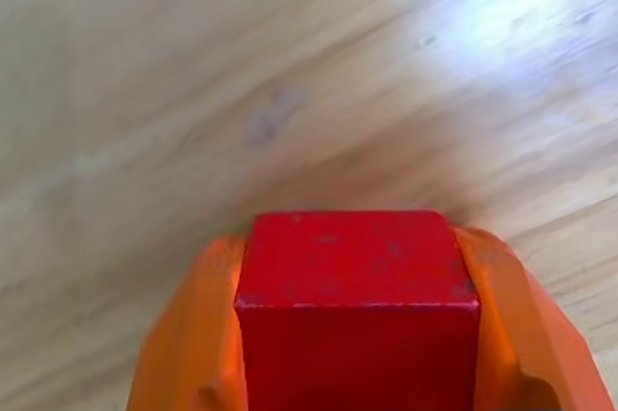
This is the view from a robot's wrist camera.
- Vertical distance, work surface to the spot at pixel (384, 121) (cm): 0
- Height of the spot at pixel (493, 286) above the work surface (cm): 3
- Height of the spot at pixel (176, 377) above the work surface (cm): 6
